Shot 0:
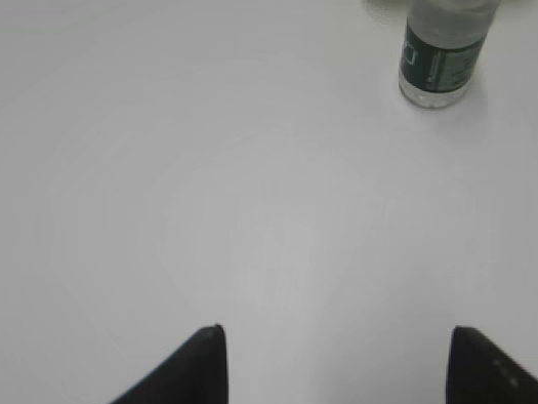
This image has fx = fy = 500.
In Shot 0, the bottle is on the right.
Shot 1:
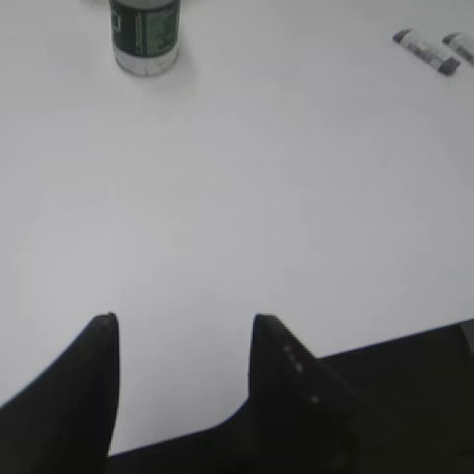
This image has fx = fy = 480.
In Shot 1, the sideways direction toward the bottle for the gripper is left.
